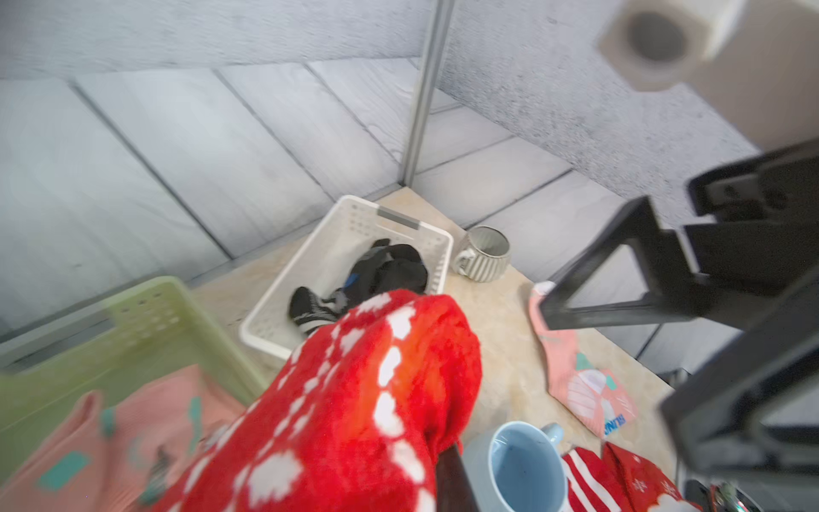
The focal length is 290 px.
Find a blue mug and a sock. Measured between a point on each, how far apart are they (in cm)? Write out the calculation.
Blue mug: at (513, 466), depth ≈ 35.3 cm
Sock: at (308, 312), depth ≈ 38.7 cm
Difference across the image ≈ 31.6 cm
Depth difference = 38.7 − 35.3 = 3.4 cm
Distance = √(difference across the image² + depth difference²) = √(31.6² + 3.4²) = 31.8 cm
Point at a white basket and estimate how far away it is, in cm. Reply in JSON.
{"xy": [356, 222], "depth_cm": 52.4}
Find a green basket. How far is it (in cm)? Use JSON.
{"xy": [163, 335], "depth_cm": 35.4}
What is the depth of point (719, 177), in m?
0.121
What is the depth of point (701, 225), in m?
0.133
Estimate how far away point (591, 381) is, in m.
0.476
